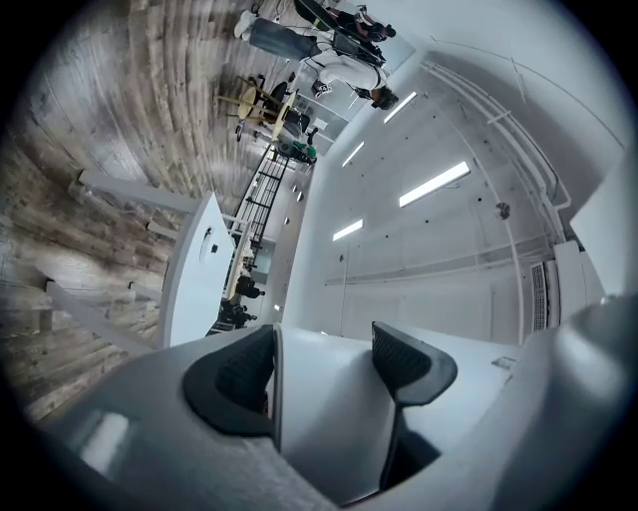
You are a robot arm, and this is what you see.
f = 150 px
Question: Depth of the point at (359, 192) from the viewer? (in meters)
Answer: about 5.04 m

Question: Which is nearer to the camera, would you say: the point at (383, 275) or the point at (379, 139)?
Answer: the point at (383, 275)

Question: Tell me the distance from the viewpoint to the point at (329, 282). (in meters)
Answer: about 4.72 m

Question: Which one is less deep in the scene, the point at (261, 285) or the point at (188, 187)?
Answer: the point at (188, 187)

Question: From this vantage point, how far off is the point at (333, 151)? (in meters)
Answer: about 5.56 m

